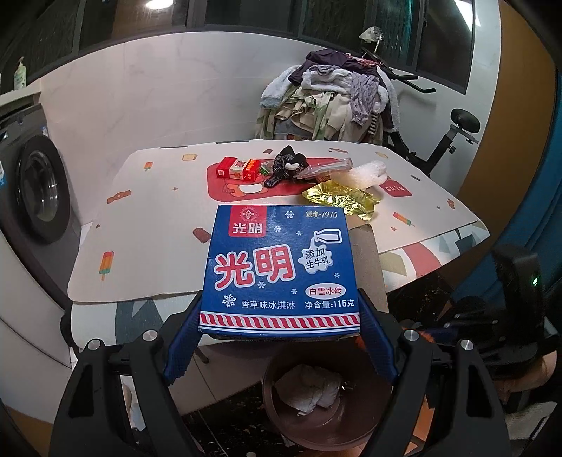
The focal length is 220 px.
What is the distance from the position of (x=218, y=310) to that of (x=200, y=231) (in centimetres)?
24.6

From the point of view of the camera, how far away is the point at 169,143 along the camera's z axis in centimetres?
104.0

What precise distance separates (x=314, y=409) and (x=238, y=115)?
1428 mm

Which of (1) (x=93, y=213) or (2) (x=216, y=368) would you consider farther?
(1) (x=93, y=213)

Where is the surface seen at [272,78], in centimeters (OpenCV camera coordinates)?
(-4.6, -96.0, 109.3)

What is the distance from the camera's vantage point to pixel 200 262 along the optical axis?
27.9 centimetres

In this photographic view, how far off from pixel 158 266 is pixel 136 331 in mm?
97

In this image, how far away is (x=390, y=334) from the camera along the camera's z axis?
0.07 meters

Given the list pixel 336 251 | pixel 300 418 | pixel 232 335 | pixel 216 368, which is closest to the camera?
pixel 232 335

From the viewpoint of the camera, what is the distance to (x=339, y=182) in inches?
16.05

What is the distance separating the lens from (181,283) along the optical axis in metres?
0.25

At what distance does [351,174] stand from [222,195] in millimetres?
254

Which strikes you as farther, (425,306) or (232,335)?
(425,306)

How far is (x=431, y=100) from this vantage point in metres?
1.04

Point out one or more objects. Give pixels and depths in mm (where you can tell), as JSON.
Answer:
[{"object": "cream mat", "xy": [158, 218], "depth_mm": 332}, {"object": "washing machine", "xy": [38, 190]}, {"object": "exercise bike", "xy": [450, 136], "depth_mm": 875}, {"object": "clear plastic wrapper", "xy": [324, 168]}, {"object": "red packet", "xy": [239, 168], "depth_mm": 437}, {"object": "blue ice-cream box", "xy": [281, 266], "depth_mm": 112}]

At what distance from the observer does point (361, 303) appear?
0.327 feet

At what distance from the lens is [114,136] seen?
32.02 inches

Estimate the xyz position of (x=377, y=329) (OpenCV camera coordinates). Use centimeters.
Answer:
(4.2, 4.1, 7.9)
